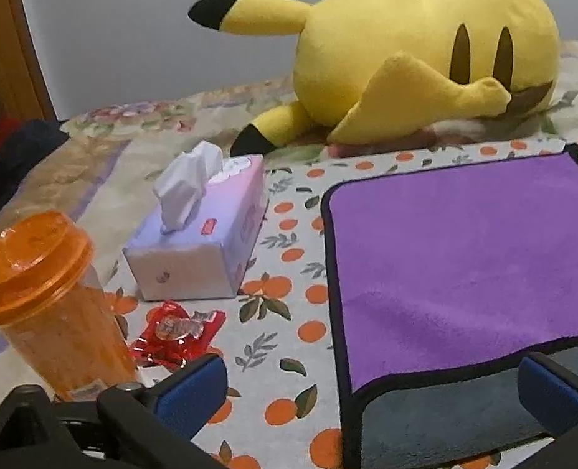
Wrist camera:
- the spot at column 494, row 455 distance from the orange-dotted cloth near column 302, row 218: 30cm.
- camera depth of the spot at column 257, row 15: 57cm.
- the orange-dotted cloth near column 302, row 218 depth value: 46cm.
